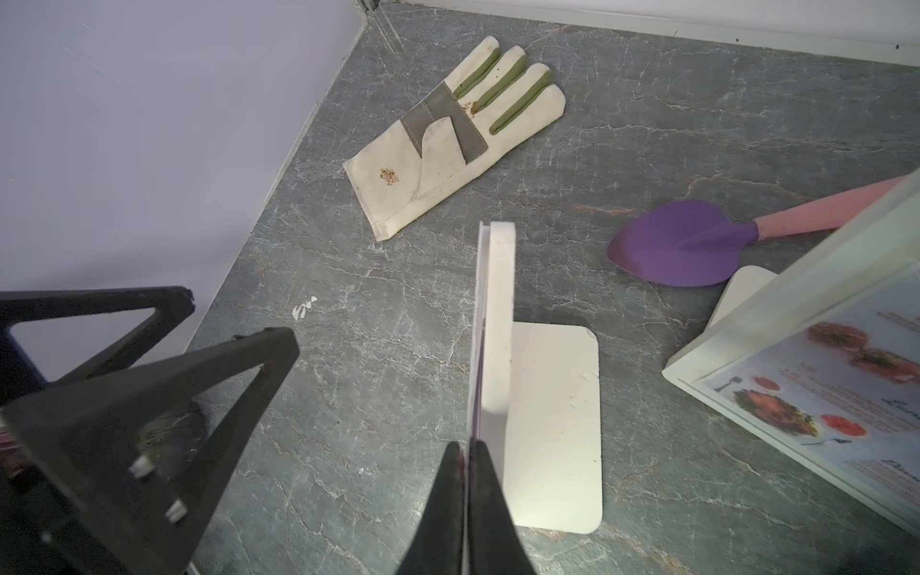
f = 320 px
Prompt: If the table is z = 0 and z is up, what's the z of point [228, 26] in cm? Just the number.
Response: 11

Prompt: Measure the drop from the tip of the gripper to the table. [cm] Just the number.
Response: 20

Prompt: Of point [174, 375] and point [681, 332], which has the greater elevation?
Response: point [174, 375]

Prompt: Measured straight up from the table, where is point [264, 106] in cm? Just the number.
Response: 4

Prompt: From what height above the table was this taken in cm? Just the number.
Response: 30

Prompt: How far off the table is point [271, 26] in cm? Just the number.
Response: 8

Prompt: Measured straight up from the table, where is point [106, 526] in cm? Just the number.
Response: 24

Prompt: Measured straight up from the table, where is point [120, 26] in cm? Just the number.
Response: 18

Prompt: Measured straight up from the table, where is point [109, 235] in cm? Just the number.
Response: 11

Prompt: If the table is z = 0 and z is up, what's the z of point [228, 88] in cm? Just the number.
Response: 8

